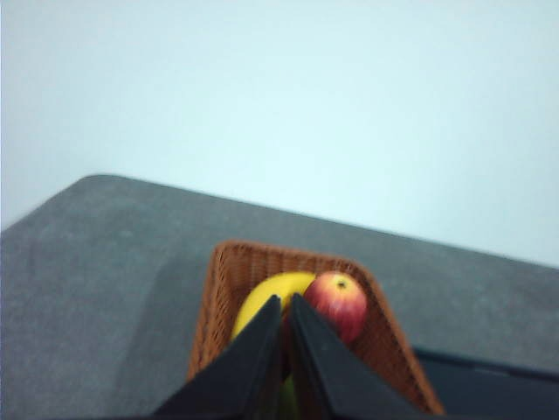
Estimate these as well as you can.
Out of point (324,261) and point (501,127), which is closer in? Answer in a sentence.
Of point (501,127) and point (324,261), the one nearer the lens is point (324,261).
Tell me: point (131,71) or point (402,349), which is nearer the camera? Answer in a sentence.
Out of point (131,71) and point (402,349), closest to the camera is point (402,349).
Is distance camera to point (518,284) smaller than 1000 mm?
yes
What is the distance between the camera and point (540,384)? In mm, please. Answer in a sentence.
Point (540,384) has a depth from the camera of 466 mm.
